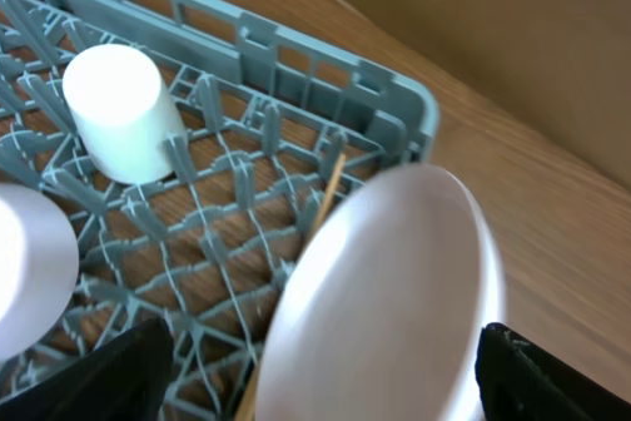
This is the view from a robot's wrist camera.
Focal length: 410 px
Query: Sideways move to line up with the small white cup located at (1, 244), please. Use mm. No need to be exact.
Result: 185 to the left
Query: What is the forward (approach-axis) distance from the jaw tips to the small white cup located at (1, 244) (mm)? No need to be exact. Digits only.
Result: 123
